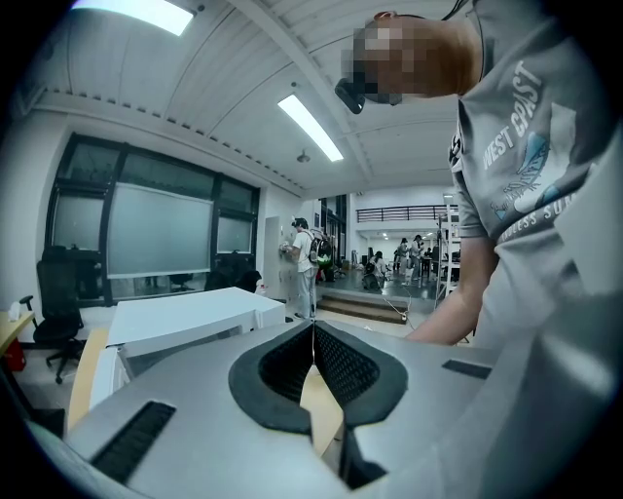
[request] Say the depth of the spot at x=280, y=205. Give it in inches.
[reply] 136.3
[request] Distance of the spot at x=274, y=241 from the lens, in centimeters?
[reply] 285.6
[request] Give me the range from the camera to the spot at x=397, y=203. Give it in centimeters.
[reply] 478.5
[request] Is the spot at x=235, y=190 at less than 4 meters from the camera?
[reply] yes
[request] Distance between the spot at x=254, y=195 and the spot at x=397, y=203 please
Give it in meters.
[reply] 4.746
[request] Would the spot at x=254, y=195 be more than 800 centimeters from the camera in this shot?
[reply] no
